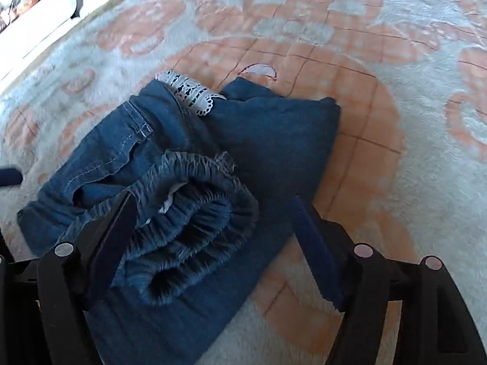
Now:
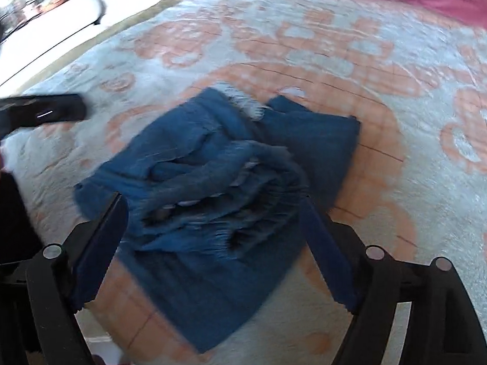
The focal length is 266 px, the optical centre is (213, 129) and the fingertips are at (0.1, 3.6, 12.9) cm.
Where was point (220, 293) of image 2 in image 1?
[158, 336]
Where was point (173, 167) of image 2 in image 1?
[101, 189]
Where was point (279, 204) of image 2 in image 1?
[225, 230]
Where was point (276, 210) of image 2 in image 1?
[220, 239]
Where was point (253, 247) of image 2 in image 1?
[185, 291]
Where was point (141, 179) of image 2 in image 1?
[70, 205]
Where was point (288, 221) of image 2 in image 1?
[233, 254]
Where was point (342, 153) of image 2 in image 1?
[313, 150]
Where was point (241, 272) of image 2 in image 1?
[181, 314]
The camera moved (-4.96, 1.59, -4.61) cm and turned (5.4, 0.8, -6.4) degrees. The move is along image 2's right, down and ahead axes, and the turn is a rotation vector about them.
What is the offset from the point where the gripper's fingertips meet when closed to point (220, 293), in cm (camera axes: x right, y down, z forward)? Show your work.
Match in image 1: (158, 336)
Lens distortion: too large to triangulate
Depth by eye ≈ 14.8 cm
Right of the camera ≈ 0.4 cm
Down from the camera ≈ 10.6 cm
From the fingertips = (right, down, depth) - fingertips = (0.4, 10.6, 14.8) - (0.1, 3.6, 12.9) = (0.3, 7.0, 1.9) cm
Between the fingers? no
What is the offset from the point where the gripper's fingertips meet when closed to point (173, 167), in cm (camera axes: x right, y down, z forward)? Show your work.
Match in image 1: (101, 189)
Lens distortion: too large to triangulate
Depth by eye ≈ 20.0 cm
Right of the camera = (x - centre x) × depth / focal length = (173 - 213) × 20.0 / 266 = -3.0 cm
Down from the camera = (y - centre y) × depth / focal length = (167 - 129) × 20.0 / 266 = 2.9 cm
From the fingertips = (right, down, depth) - fingertips = (-3.0, 2.9, 20.0) - (0.1, 3.6, 12.9) = (-3.1, -0.7, 7.1) cm
Between the fingers? no
